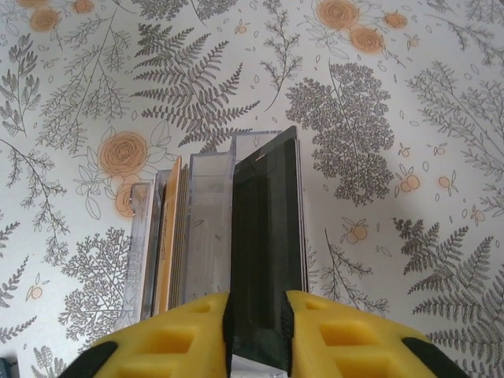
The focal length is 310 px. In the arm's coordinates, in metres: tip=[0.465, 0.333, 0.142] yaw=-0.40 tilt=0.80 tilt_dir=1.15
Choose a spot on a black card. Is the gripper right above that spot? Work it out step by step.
Black card: pixel (264, 228)
Spot straight below the gripper: (256, 305)
Offset right in the image ~ 0.003 m
Offset up in the image ~ 0.031 m
Image right, in the arm's axes = (cos(yaw), sin(yaw)) = (cos(-0.40), sin(-0.40)) = (0.921, -0.389)
Image up, in the arm's axes = (-sin(yaw), cos(yaw)) = (0.389, 0.921)
Move = offset right * image right + offset up * image up = 0.003 * (0.921, -0.389) + 0.031 * (0.389, 0.921) = (0.015, 0.027) m
Target = tip + move = (0.465, 0.333) + (0.015, 0.027) = (0.480, 0.360) m
Distance to move = sqrt(0.015**2 + 0.027**2) = 0.031 m
Lined up (within 0.02 m)? 0.031 >= 0.02, so no
